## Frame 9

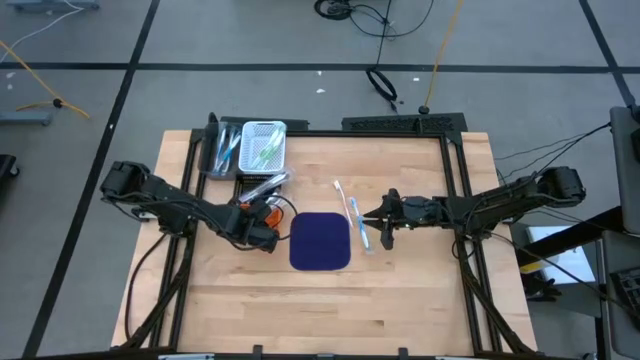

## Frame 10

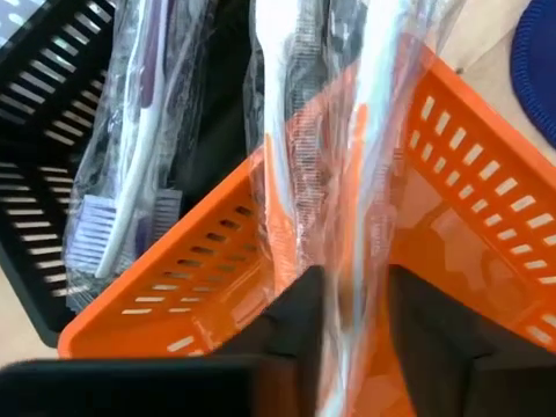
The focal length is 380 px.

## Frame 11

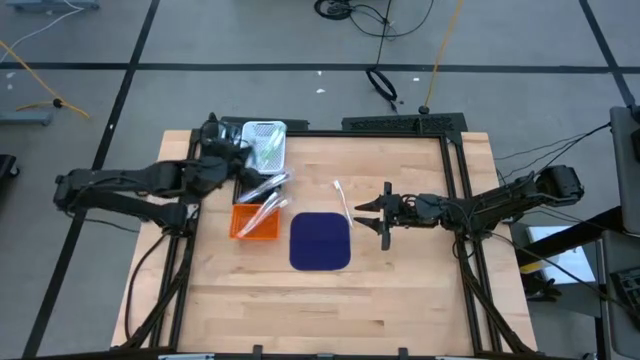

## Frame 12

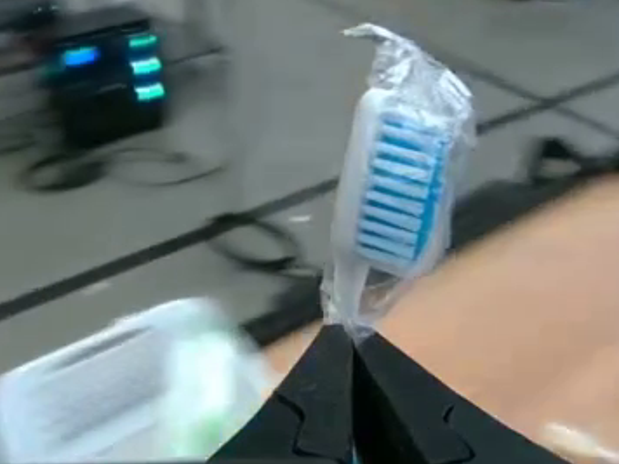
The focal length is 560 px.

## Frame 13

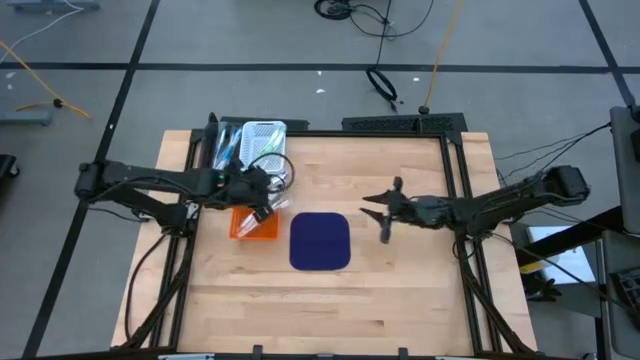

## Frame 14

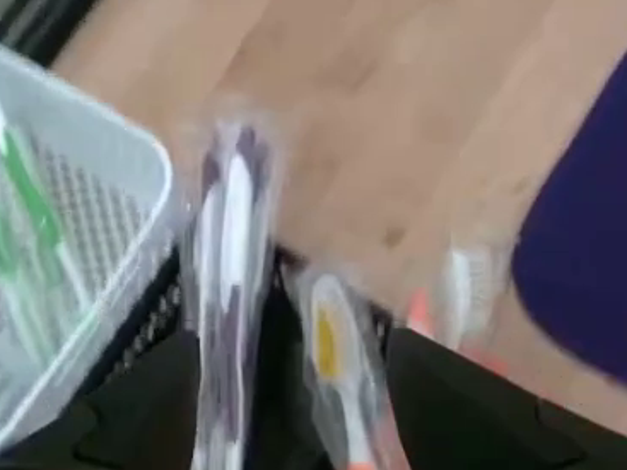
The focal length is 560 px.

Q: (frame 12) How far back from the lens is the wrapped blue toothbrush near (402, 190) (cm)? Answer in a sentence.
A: It's about 10.0 centimeters away.
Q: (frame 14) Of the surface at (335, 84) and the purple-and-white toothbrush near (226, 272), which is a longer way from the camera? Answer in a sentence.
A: It's the surface at (335, 84).
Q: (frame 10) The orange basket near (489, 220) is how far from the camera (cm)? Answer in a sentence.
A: I'd estimate 13.0 centimeters.
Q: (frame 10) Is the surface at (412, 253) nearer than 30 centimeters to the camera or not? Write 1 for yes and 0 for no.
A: 1
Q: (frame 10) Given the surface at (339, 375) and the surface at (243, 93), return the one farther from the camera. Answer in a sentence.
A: The surface at (243, 93) is farther.
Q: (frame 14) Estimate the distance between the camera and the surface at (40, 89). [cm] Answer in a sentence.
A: I'd say 24.9 centimeters.
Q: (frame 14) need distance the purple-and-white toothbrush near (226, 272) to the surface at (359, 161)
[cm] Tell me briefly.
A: ~11.7 centimeters
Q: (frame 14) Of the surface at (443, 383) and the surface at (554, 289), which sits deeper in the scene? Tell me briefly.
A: The surface at (554, 289), by depth.
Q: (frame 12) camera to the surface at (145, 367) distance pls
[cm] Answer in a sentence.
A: That's 39.0 centimeters.
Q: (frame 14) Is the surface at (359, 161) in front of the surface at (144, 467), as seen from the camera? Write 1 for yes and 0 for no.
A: 0
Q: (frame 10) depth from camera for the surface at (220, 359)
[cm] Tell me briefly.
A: Estimated at 3.7 centimeters.
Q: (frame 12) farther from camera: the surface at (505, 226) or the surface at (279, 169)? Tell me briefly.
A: Looks like the surface at (279, 169).
